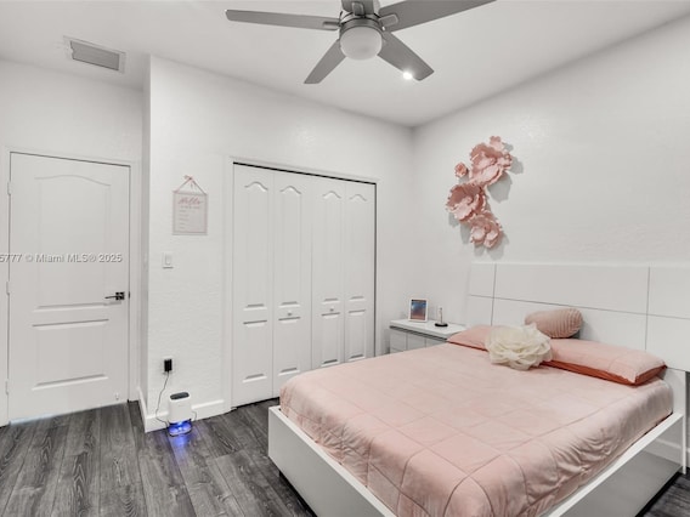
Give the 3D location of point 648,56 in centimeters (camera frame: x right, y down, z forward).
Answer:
(201, -134, 244)

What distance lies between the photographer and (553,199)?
9.74ft

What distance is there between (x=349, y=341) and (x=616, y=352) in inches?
90.0

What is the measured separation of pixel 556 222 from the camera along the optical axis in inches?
116

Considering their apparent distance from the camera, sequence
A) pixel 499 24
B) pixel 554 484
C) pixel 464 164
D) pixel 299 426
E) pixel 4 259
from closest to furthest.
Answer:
pixel 554 484 < pixel 299 426 < pixel 499 24 < pixel 4 259 < pixel 464 164

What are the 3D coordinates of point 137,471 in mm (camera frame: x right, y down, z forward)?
(-1224, 1262, 2266)

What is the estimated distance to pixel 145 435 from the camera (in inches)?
107

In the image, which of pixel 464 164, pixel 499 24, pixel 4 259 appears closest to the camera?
pixel 499 24

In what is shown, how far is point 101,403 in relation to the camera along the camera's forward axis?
323 cm

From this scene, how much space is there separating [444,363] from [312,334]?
1470 mm

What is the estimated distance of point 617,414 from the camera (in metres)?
1.76

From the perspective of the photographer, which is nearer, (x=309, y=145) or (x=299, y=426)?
(x=299, y=426)

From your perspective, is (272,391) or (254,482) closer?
(254,482)

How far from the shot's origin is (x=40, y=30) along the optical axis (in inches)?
99.9

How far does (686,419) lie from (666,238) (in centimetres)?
112

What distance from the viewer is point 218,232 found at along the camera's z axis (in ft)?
10.1

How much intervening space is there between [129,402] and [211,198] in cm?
193

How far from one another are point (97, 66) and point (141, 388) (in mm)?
2602

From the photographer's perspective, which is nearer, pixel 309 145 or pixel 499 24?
pixel 499 24

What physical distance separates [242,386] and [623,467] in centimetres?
264

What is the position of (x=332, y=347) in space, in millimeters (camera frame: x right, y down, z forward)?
(-123, 888, 3755)

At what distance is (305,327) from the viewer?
11.7ft

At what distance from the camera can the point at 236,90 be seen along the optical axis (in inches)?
125
